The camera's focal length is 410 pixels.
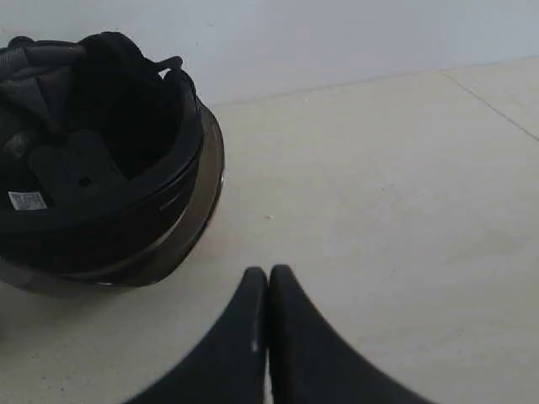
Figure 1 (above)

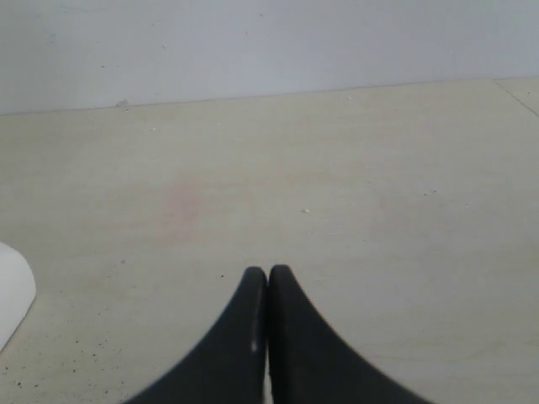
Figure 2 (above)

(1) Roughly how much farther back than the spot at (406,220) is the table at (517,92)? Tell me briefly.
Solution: Looks like 26.2 cm.
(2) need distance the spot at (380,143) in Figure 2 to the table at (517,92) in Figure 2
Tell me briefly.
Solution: They're about 29.8 cm apart.
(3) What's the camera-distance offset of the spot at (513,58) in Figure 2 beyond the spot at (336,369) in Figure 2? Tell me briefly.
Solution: It's 60.4 cm farther away.
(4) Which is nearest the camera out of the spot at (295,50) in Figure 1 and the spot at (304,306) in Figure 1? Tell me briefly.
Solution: The spot at (304,306) in Figure 1 is nearer.
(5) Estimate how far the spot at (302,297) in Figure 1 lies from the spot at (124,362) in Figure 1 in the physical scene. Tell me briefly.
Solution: About 24.2 cm, straight-line.
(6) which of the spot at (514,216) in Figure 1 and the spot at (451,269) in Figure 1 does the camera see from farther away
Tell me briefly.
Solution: The more distant is the spot at (514,216) in Figure 1.
